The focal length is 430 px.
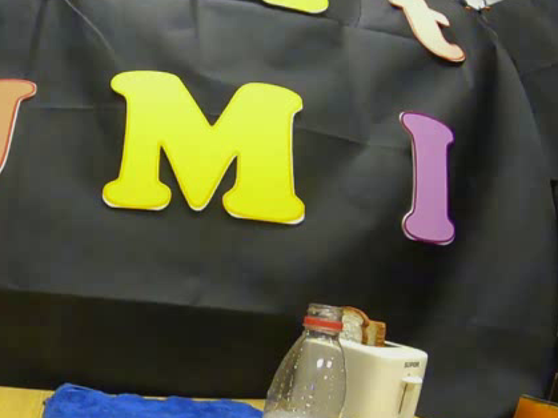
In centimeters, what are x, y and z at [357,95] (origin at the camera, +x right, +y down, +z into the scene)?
(18.4, -27.1, 86.3)

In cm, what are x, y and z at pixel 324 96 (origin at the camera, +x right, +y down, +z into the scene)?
(10.8, -25.3, 83.0)

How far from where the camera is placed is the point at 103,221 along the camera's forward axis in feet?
2.038

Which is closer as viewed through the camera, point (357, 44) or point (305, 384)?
point (305, 384)

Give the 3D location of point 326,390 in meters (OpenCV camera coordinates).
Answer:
(0.040, 0.130, 0.263)

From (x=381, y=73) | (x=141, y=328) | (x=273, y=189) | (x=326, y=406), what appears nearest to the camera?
(x=326, y=406)

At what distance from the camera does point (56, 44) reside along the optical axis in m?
0.695

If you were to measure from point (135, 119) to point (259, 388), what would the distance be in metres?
0.555

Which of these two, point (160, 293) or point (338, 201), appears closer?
point (160, 293)

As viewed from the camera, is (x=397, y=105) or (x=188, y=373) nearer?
(x=188, y=373)

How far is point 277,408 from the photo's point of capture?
0.847 ft

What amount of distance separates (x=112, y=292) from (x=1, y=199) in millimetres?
250

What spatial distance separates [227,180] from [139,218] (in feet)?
0.546

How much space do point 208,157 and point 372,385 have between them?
0.464 metres

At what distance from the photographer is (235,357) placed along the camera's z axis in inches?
25.80

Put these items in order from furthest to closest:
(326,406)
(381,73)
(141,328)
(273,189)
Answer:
(381,73) → (273,189) → (141,328) → (326,406)

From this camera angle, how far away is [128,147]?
0.667 metres

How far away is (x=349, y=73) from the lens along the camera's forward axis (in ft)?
2.870

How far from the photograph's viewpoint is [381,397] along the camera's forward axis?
49.2cm

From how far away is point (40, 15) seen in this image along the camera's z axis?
704 mm

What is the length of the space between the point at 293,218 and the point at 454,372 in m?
0.523

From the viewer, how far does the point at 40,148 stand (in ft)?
2.027

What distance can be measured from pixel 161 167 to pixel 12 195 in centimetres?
24.7
